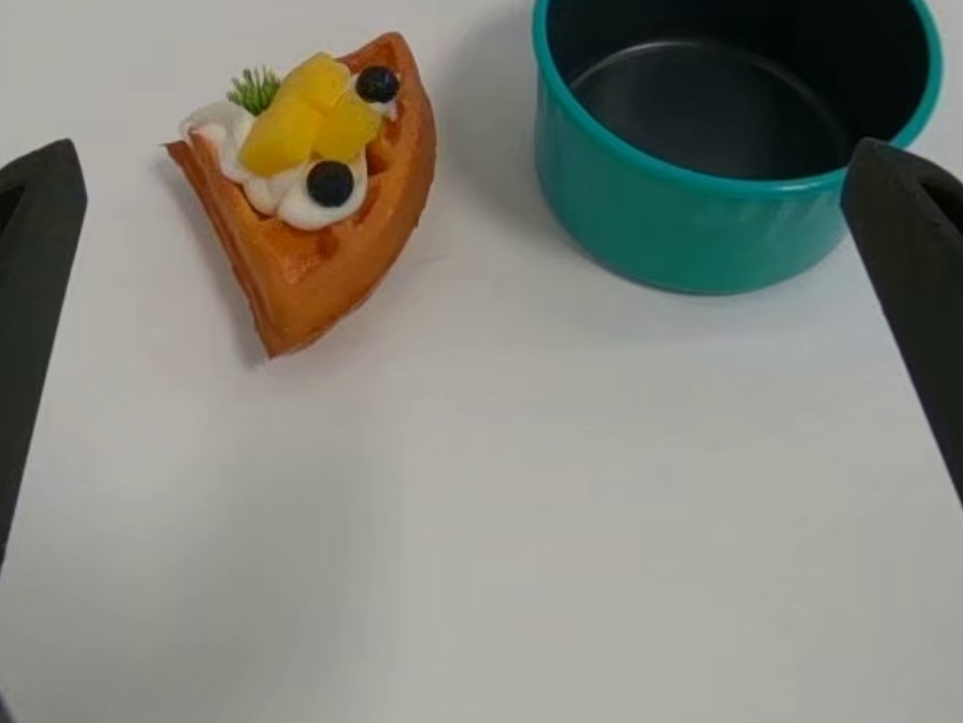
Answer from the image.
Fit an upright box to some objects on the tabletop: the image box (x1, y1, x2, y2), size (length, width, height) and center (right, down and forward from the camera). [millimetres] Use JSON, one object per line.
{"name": "waffle slice", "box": [166, 32, 436, 357], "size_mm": [77, 64, 37], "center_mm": [-42, -42, 314]}

